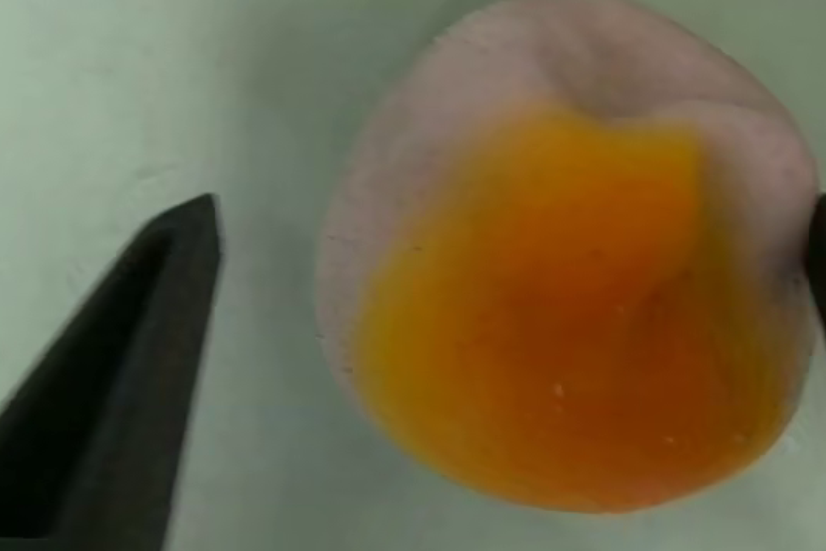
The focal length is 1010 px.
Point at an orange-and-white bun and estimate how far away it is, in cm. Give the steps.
Pixel: (568, 310)
Edges: (485, 491), (678, 26)
Span in pixels = sqrt((678 - 485)^2 + (491 - 26)^2) = 503 px
Real span: about 5.6 cm
Distance from the camera = focal length * real span / span in pixels = 1010 * 5.6 / 503 = 11.2 cm
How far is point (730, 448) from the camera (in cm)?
11.4
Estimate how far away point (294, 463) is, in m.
0.158
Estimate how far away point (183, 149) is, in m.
0.148
